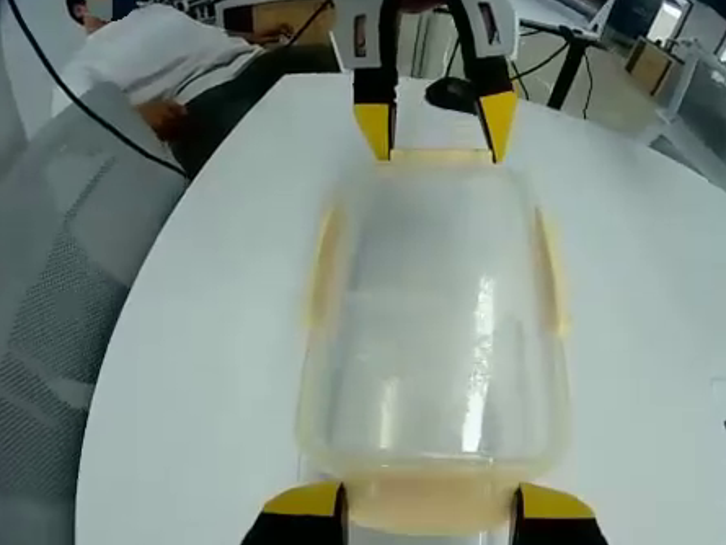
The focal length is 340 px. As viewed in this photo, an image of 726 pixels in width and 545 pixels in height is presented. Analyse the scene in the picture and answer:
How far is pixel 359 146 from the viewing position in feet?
1.203

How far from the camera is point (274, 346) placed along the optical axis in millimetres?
234

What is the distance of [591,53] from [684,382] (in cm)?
452.2

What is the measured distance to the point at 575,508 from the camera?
0.217 feet

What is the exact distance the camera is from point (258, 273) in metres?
0.271

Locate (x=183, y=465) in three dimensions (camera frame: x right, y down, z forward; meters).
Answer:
(-0.130, 0.124, 0.185)

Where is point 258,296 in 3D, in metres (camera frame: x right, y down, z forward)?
(-0.081, 0.017, 0.259)

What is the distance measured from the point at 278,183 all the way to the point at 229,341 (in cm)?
16.9

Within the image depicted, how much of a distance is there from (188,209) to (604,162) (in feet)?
1.699

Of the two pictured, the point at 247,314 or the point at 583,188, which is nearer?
the point at 247,314

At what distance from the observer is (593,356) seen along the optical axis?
0.714 feet

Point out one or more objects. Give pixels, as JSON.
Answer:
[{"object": "clear plastic food container", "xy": [436, 341]}, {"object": "grey mesh chair", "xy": [38, 325]}]

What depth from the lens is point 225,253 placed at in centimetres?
28.5

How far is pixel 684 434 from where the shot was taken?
16.7 centimetres

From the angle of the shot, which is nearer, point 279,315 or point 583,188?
point 279,315

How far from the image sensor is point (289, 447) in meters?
0.194

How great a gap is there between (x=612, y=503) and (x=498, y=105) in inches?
10.78

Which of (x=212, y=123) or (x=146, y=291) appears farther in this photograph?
(x=212, y=123)
